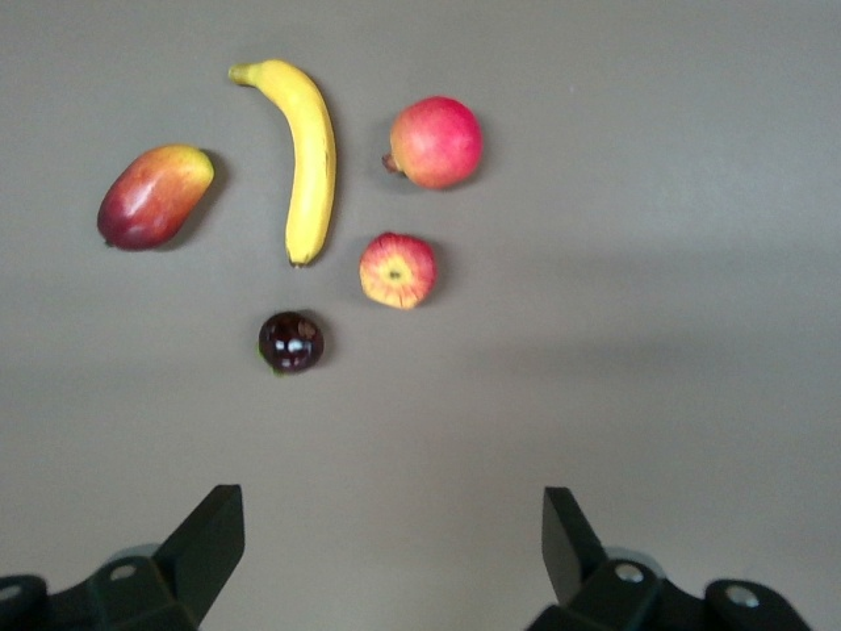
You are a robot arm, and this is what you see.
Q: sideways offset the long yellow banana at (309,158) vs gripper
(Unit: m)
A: From here, 0.092 m left.
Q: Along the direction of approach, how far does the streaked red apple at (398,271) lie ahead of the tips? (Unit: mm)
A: Looks like 282 mm.
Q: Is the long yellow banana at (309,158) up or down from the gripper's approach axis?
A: Shift up.
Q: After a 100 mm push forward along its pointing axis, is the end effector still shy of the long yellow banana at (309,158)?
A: Yes
